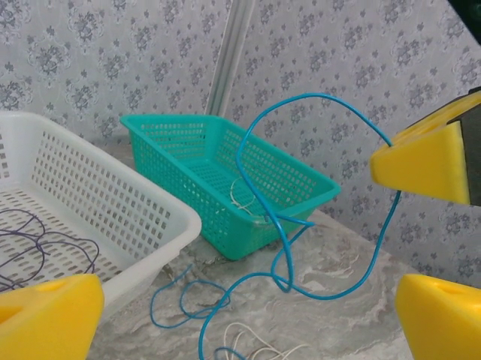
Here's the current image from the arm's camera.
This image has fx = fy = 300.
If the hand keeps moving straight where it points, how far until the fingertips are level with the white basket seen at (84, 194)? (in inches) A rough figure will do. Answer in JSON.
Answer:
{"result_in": 11}
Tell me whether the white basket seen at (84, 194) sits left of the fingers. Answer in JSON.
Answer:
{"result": true}
